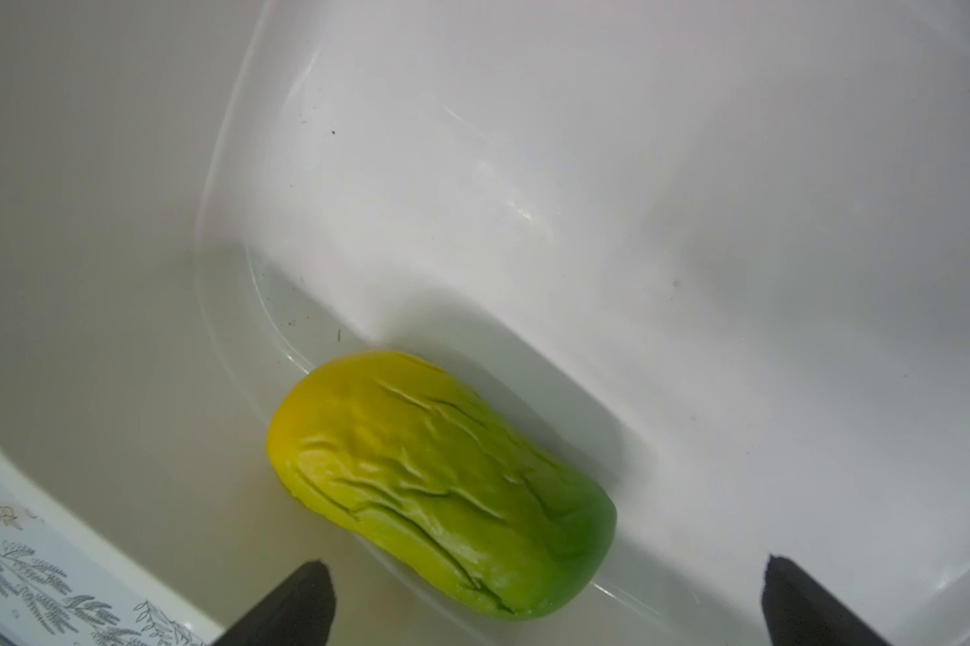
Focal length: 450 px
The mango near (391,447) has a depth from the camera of 13.7 centimeters.
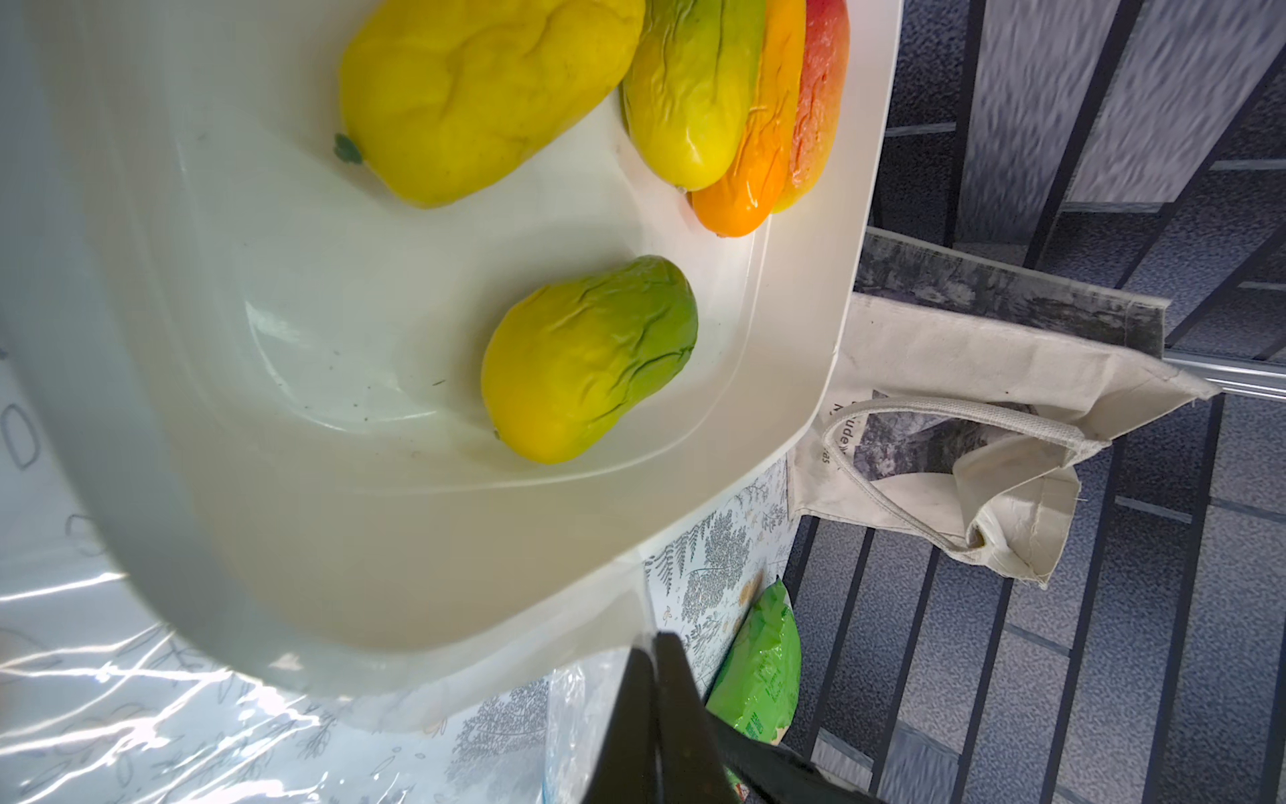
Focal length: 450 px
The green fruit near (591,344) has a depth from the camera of 15.9 centimeters.
